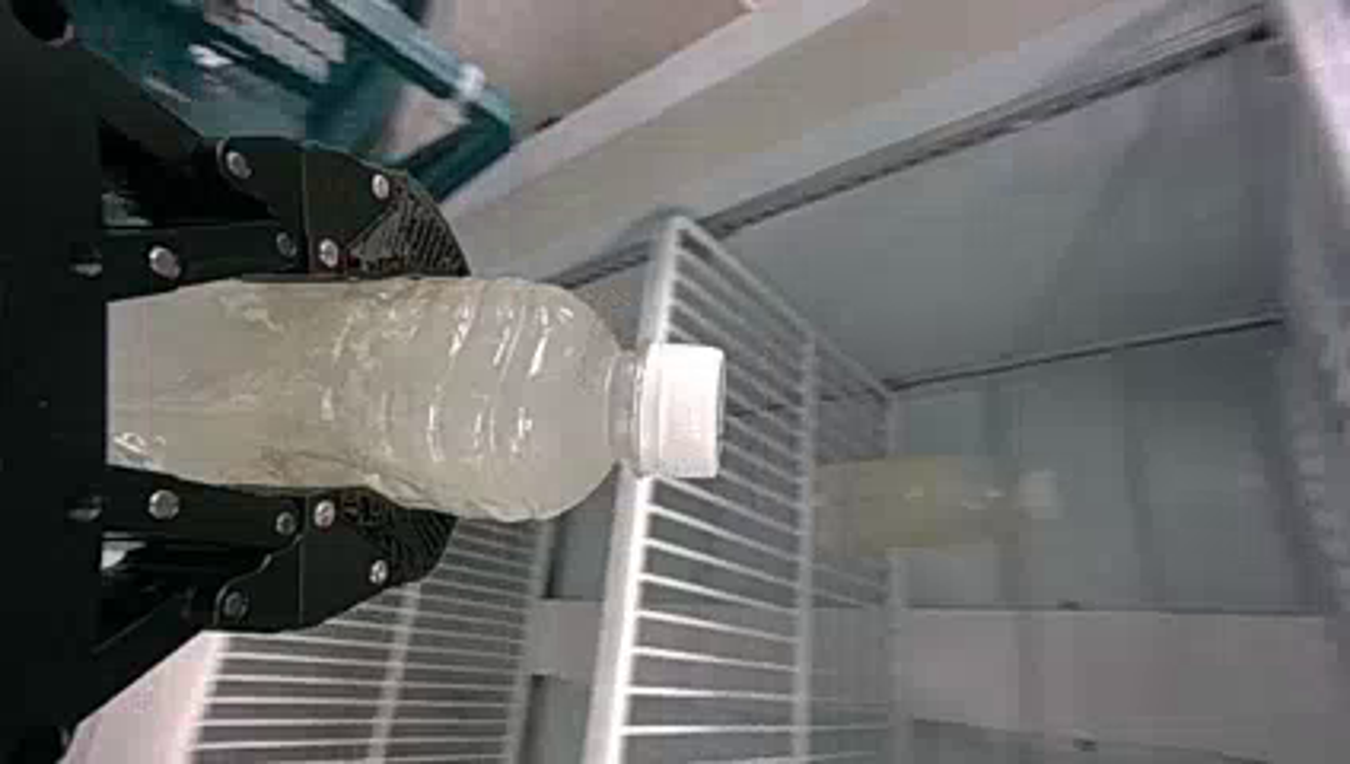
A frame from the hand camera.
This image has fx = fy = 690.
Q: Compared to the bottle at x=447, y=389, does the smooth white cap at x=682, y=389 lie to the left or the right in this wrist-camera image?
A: right
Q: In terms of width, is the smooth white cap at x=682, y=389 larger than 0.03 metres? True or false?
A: false
